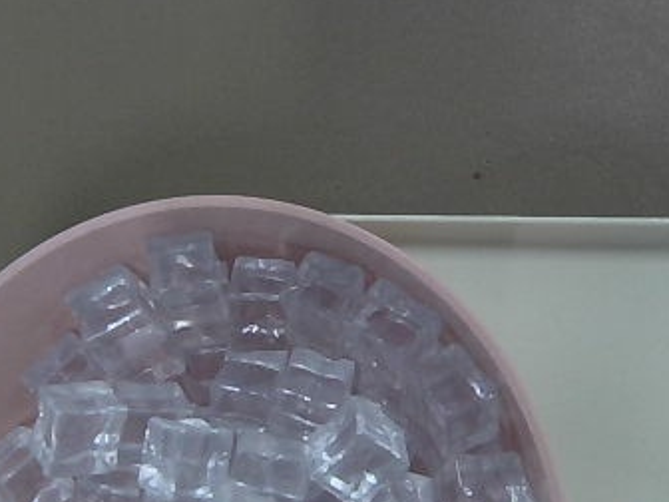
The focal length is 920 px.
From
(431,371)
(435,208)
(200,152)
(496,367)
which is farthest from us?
(200,152)

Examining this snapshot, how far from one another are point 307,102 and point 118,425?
5.81 inches

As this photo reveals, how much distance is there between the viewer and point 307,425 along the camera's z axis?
290mm

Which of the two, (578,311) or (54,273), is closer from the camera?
(54,273)

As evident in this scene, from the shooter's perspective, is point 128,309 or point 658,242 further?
point 658,242

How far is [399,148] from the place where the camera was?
35.8 cm

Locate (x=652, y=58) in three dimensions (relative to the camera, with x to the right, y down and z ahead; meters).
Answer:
(0.120, -0.073, 0.340)

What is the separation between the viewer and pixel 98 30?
395 millimetres

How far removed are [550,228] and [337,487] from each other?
0.416 feet

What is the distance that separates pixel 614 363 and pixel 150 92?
21.3cm

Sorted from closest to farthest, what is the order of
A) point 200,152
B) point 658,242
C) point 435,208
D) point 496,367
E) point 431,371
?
point 496,367 < point 431,371 < point 658,242 < point 435,208 < point 200,152

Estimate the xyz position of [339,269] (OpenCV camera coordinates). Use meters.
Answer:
(0.002, 0.006, 0.283)

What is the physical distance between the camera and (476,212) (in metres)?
0.348

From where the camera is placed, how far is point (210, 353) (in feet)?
1.002

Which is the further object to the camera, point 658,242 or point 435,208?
point 435,208

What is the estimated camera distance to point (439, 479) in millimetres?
273

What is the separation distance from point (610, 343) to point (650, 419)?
30 mm

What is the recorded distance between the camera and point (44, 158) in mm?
392

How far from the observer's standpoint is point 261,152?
37.1 cm

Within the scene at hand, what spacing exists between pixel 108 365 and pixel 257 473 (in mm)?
59

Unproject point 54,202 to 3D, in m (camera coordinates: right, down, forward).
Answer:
(-0.113, -0.020, 0.389)

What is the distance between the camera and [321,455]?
0.926 feet

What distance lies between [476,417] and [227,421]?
82 millimetres
